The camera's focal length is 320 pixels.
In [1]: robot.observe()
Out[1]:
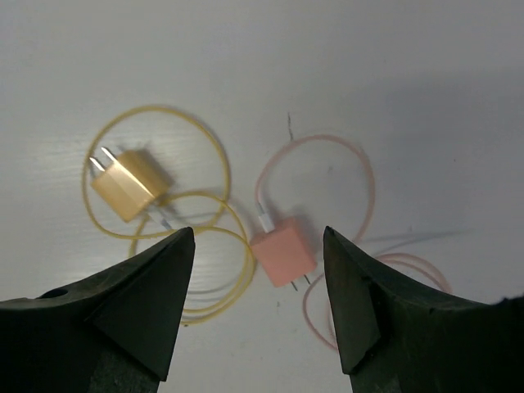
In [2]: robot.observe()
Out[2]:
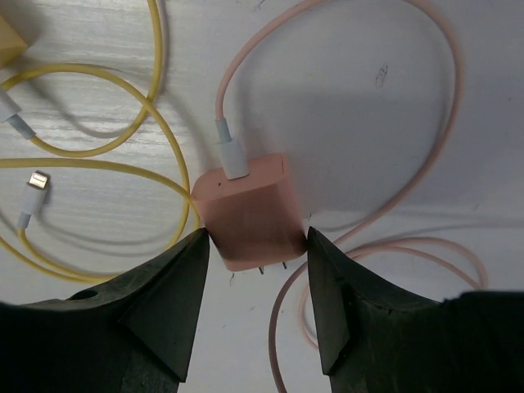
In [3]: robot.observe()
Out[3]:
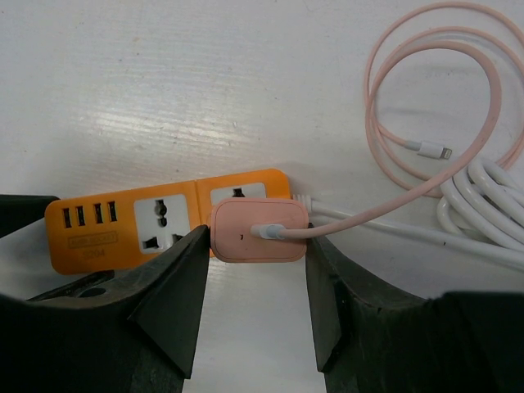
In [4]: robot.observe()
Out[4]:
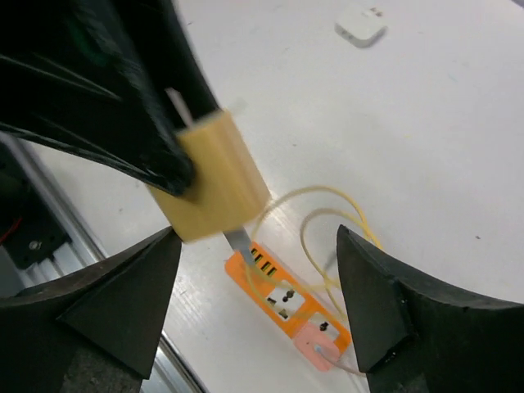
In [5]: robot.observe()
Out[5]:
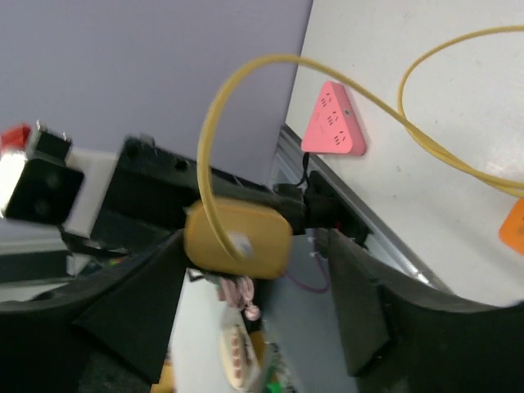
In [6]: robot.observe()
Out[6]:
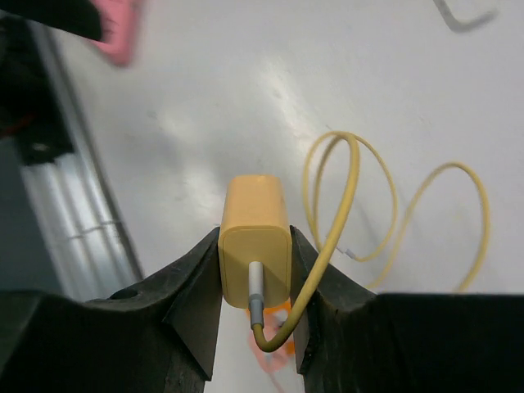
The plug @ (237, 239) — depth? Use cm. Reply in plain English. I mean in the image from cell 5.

13.0 centimetres.

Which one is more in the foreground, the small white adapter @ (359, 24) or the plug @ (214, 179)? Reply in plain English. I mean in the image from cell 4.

Closer: the plug

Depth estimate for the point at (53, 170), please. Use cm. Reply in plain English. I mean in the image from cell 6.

Close to 41.6 centimetres.

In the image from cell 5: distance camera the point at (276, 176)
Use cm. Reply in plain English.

85.7 centimetres, roughly.

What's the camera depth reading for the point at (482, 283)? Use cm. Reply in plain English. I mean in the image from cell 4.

The depth is 37.9 centimetres.

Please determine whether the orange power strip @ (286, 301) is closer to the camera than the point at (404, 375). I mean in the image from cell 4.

nope

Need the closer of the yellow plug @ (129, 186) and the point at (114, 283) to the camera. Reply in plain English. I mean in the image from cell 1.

Closer: the point at (114, 283)

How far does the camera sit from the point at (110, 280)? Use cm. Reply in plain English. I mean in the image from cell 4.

Looks like 8.7 centimetres.

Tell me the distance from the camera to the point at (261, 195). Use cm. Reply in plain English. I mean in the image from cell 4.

13.7 centimetres.

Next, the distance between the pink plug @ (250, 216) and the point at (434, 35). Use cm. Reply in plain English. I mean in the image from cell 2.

Straight line: 10.0 centimetres.

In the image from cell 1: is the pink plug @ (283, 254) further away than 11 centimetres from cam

yep

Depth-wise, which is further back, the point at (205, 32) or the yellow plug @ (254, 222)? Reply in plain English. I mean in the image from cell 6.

The point at (205, 32) is deeper.

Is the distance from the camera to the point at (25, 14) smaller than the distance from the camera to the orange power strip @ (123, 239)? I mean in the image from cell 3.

nope

